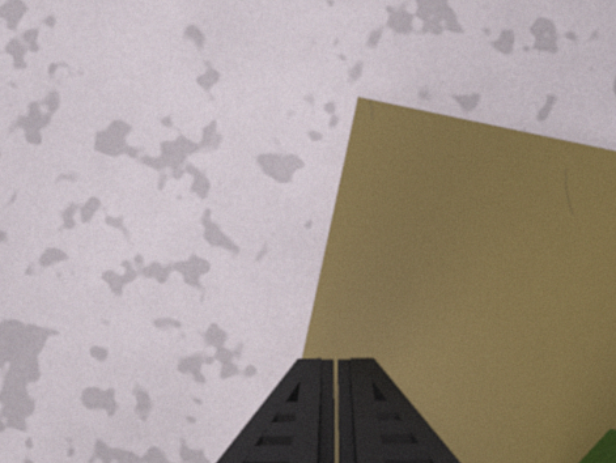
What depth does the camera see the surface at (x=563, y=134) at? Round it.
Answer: I'd say 12 centimeters.
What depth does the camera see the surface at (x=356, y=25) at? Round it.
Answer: I'd say 12 centimeters.
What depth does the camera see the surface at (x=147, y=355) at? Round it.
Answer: I'd say 12 centimeters.
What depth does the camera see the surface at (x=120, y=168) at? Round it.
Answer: I'd say 12 centimeters.
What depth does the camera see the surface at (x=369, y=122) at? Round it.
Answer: I'd say 12 centimeters.
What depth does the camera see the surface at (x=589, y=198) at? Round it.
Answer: I'd say 11 centimeters.
